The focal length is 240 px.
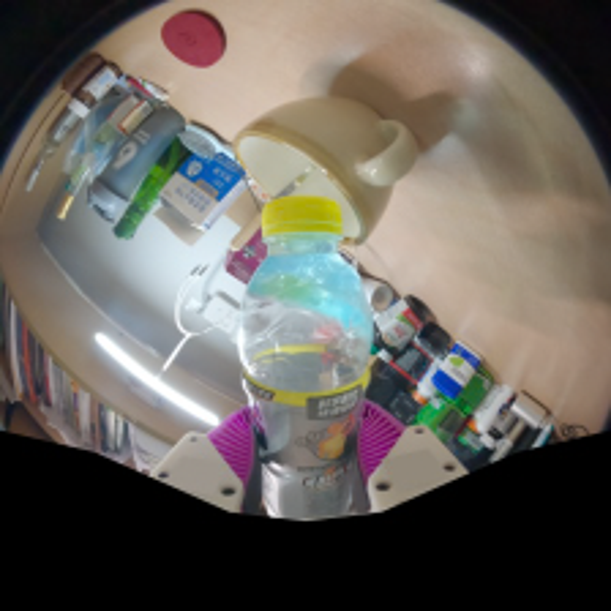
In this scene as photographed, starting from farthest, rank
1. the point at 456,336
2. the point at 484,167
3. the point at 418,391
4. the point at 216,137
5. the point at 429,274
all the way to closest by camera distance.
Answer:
the point at 418,391, the point at 456,336, the point at 216,137, the point at 429,274, the point at 484,167

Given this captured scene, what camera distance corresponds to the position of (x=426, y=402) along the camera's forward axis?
42.5 centimetres

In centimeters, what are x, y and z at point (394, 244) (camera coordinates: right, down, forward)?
(10.2, -7.0, 26.0)

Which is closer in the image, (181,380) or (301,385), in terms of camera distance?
(301,385)

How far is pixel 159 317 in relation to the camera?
61.7 centimetres

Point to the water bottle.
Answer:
(301, 342)

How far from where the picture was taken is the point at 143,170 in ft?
0.946

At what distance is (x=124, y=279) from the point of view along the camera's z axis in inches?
21.57

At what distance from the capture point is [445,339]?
1.226 ft

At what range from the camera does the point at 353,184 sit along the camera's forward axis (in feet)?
0.292

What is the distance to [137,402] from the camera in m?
0.328

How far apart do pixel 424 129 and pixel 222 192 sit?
13.53 inches

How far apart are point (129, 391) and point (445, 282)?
21.15 inches

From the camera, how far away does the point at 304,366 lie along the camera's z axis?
83 millimetres

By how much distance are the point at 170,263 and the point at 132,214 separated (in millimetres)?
241

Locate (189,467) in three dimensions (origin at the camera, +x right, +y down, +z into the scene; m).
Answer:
(-0.045, 0.062, 0.066)

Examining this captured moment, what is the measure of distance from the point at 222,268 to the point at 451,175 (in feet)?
2.039

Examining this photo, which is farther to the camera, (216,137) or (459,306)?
(216,137)

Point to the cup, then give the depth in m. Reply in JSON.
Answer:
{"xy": [328, 143], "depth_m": 0.080}
